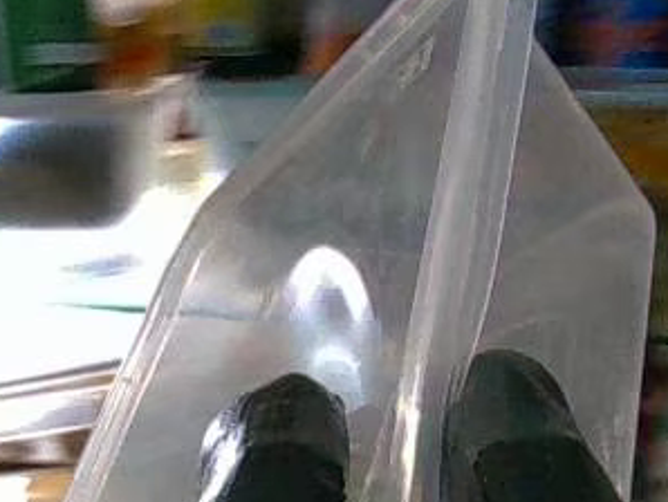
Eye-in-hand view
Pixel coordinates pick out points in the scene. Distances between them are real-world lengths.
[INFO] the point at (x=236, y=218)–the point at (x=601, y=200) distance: 7.3 centimeters.
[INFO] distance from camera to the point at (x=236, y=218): 18.6 centimeters.
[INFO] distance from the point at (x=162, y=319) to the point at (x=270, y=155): 4.0 centimeters.
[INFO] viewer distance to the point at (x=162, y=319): 18.7 centimeters.
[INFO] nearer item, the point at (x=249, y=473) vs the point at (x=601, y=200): The point at (x=249, y=473).
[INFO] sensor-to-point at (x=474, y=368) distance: 9.1 centimeters.
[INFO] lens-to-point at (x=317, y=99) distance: 17.1 centimeters.
